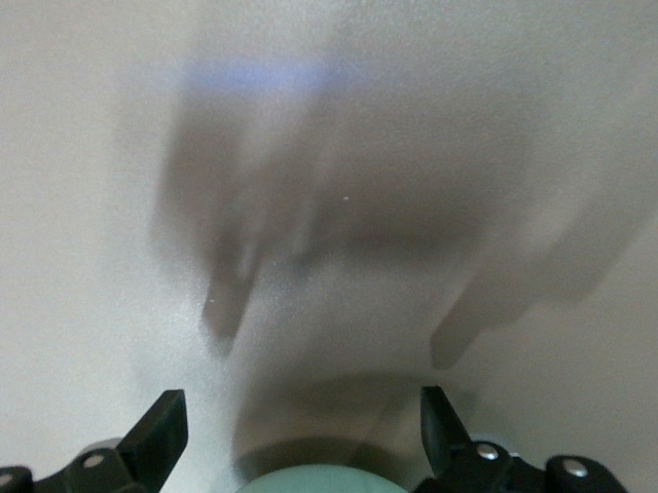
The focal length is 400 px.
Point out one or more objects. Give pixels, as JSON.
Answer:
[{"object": "green bowl", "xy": [329, 481]}]

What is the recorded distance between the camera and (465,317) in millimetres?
149

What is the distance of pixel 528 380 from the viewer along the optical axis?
163 millimetres

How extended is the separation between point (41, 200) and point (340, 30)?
0.113 m

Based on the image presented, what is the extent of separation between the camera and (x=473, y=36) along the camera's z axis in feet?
0.343

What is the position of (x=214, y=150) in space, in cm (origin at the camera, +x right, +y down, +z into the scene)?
(-3.6, -3.0, 12.3)

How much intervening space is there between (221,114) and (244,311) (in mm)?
73

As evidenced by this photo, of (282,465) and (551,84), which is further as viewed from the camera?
(282,465)

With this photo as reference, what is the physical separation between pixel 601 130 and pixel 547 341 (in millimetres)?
80

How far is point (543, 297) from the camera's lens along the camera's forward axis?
0.469 feet

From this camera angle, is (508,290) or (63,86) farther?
(508,290)

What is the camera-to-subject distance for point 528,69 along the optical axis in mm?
108

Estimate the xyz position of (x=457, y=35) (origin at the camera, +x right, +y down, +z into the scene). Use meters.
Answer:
(0.033, -0.057, 0.105)

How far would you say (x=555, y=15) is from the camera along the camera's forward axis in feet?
0.333

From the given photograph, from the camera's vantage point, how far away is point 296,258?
0.140 m

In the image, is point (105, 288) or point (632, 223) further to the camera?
point (105, 288)

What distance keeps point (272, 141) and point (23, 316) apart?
12.9 centimetres

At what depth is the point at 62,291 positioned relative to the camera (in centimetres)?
15.3
